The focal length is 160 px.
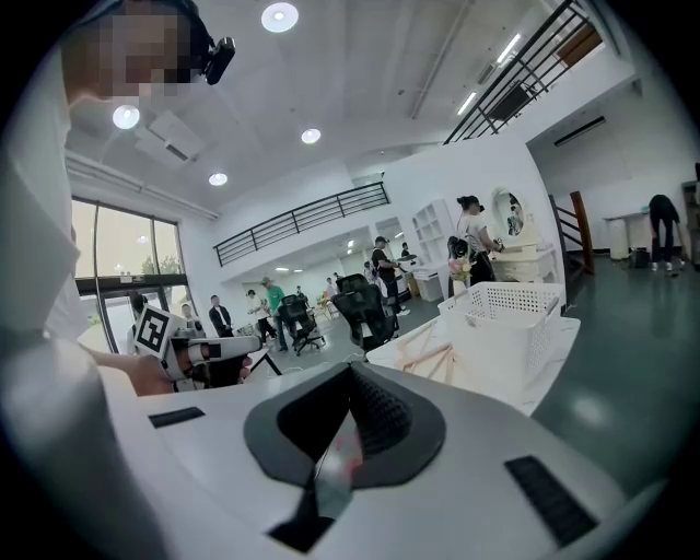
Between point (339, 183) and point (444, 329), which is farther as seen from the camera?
point (339, 183)

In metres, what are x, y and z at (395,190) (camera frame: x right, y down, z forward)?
(1.193, -2.491, 4.117)

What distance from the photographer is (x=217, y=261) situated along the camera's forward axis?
15.288 ft

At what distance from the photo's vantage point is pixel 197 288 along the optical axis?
377.2 cm

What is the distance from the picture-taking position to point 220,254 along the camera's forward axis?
470.6 cm

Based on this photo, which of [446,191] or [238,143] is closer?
[446,191]

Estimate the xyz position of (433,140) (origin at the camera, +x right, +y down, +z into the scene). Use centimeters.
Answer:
(303.1, -523.6, 464.7)

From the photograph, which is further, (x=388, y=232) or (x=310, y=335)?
(x=388, y=232)

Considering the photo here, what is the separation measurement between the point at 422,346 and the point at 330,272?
504.3 cm

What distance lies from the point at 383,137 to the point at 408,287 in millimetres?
4893

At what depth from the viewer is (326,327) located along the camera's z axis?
4119 mm

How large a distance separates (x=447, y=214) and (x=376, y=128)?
401.2 centimetres

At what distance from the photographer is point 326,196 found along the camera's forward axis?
4.78m

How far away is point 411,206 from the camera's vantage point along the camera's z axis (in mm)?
3685

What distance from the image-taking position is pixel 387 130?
13.729 feet

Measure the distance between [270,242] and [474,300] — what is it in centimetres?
535.3

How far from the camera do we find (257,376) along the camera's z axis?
2444mm
